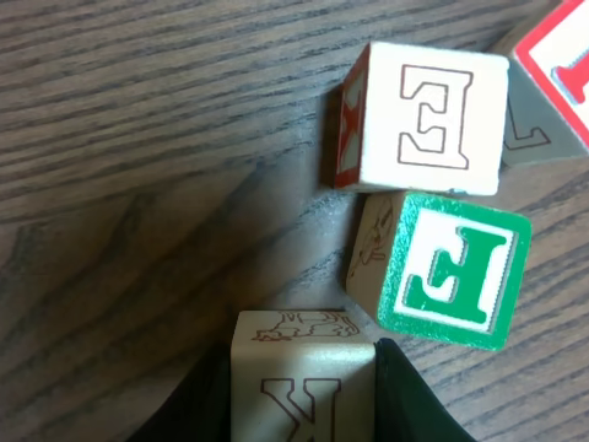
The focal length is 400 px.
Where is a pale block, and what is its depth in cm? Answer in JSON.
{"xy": [302, 351], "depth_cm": 8.2}
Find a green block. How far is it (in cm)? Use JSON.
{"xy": [438, 259], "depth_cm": 8.3}
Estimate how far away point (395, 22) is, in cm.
11.1
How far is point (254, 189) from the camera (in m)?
0.11
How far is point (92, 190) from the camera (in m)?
0.11
